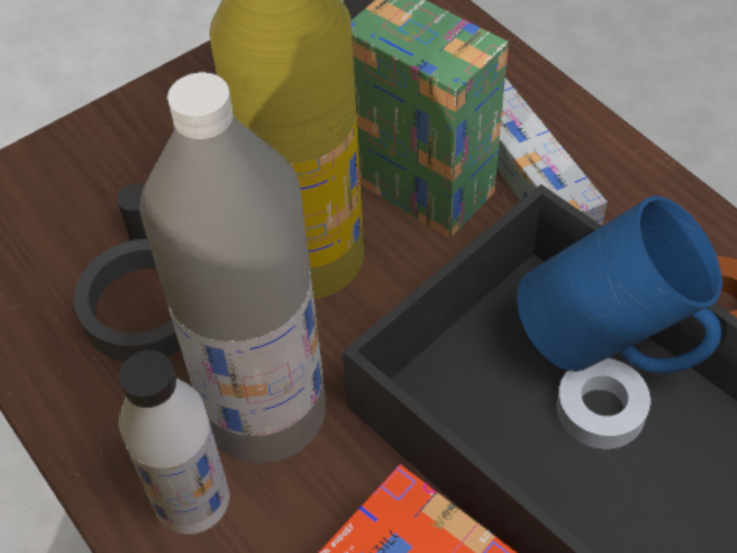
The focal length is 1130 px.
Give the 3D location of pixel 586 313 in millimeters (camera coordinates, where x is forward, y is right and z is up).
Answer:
(724, 140, -23)

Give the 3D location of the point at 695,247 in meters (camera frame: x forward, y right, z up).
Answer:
(0.744, 0.215, 0.019)

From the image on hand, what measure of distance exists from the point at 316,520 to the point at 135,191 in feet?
0.953

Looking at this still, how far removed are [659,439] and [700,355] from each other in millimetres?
69

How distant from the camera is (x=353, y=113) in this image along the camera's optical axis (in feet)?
2.429

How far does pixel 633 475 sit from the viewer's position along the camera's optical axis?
2.493 ft

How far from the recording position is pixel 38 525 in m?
1.664

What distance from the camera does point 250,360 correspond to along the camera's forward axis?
0.668 m

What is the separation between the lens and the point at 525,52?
3.302 ft

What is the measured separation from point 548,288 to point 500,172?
200mm

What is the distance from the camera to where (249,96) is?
2.252 ft

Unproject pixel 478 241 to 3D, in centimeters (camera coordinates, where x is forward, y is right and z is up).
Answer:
(78.9, 7.7, 2.5)

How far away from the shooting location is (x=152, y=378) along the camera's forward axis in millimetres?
627

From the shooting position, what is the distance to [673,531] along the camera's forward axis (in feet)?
2.414

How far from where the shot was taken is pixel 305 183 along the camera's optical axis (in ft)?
2.452
